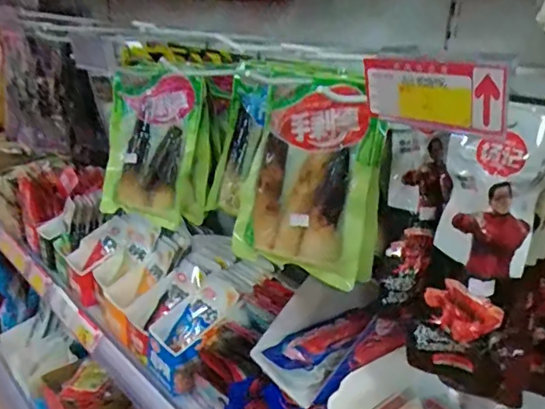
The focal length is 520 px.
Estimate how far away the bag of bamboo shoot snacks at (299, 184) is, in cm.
54.0
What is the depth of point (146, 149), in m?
0.689
